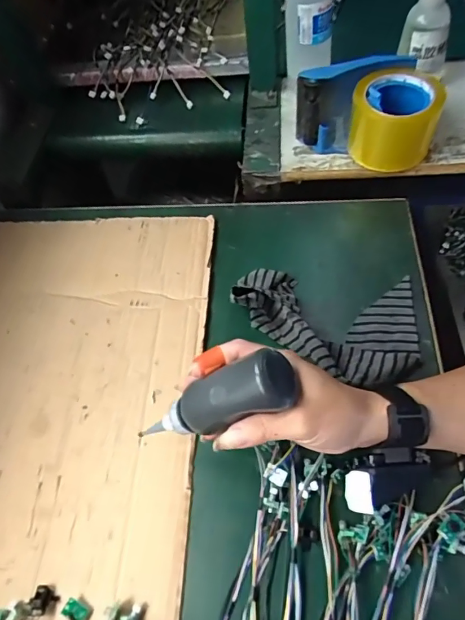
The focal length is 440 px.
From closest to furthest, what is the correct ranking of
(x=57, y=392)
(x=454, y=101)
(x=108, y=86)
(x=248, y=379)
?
1. (x=248, y=379)
2. (x=57, y=392)
3. (x=454, y=101)
4. (x=108, y=86)

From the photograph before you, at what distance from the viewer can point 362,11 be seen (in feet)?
3.25

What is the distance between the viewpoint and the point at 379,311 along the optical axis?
48.6 cm

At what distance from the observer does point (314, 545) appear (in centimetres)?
36.9

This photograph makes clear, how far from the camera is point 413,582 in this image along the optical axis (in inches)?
13.86

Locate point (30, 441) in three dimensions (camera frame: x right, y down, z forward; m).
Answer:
(-0.199, 0.130, 0.437)

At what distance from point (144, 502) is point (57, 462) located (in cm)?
9.6

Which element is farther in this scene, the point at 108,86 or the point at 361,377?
the point at 108,86

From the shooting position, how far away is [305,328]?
444 millimetres

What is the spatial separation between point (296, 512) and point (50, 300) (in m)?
0.36

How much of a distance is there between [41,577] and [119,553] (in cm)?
6.8

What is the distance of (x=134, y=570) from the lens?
1.207ft

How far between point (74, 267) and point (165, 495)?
297 mm

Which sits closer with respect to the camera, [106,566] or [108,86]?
[106,566]

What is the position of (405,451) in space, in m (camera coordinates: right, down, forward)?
(0.139, 0.113, 0.355)

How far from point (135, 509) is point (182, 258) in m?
0.28

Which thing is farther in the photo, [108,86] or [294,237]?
[108,86]

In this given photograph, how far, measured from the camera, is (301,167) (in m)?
0.58

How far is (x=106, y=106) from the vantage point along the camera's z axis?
0.69 m

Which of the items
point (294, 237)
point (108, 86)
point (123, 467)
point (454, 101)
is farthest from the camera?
point (108, 86)

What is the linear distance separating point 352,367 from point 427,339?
9.3 cm

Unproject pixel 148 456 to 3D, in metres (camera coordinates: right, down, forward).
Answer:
(-0.080, 0.138, 0.417)

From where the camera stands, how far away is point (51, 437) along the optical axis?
1.434ft
